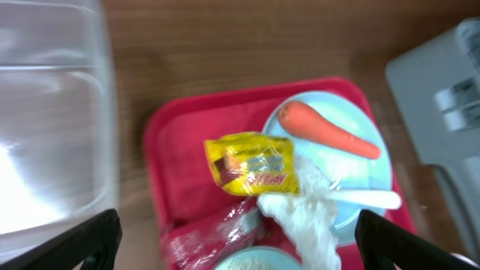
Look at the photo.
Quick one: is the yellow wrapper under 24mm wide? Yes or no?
no
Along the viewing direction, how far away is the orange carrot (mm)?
The camera sees the orange carrot at a depth of 276mm.
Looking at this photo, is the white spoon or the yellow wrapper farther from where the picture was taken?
For the white spoon versus the yellow wrapper, the deeper object is the white spoon.
